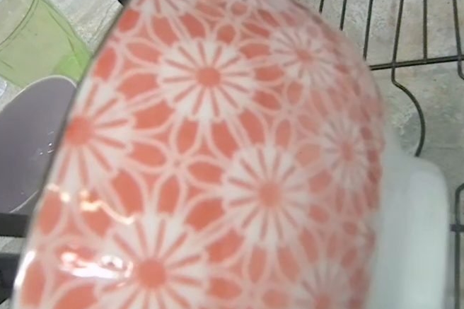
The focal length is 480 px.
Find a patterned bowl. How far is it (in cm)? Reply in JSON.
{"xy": [229, 283], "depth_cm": 6.1}
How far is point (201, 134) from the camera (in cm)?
6.5
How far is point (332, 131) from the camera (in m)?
0.072
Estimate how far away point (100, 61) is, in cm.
6.9
